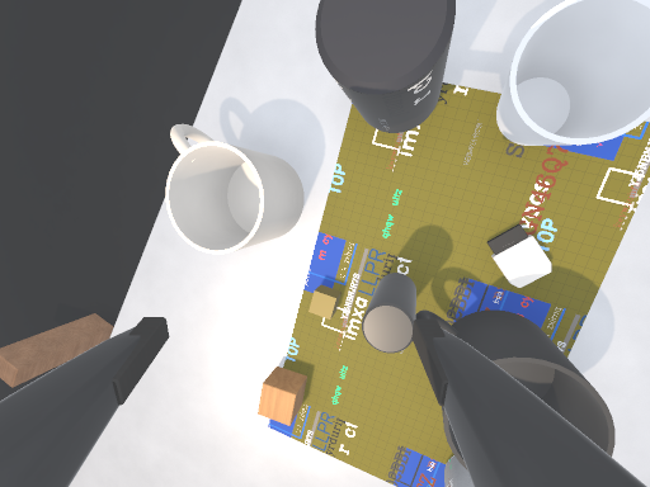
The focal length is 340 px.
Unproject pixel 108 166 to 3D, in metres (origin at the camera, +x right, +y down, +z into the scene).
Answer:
(-0.917, -0.326, 1.439)

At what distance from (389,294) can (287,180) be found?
121 millimetres

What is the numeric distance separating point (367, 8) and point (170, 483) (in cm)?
50.6

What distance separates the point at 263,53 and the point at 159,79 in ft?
4.151

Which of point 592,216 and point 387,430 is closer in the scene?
point 592,216

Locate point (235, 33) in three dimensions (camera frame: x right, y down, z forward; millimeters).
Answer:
(-80, -188, 303)

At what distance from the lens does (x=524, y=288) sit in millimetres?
269

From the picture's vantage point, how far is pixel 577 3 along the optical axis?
165mm

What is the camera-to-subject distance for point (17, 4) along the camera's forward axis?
1.446 meters

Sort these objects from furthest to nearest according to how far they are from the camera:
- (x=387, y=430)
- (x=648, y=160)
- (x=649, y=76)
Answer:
(x=387, y=430) > (x=648, y=160) > (x=649, y=76)

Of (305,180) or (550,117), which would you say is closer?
(550,117)

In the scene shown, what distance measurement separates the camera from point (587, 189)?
0.249 m

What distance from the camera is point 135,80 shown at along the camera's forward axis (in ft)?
4.414

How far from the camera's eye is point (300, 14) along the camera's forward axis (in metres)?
0.286

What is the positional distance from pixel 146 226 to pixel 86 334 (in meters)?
0.530

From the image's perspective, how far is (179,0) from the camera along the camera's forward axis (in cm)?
124.8

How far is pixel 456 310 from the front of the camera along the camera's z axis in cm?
28.5
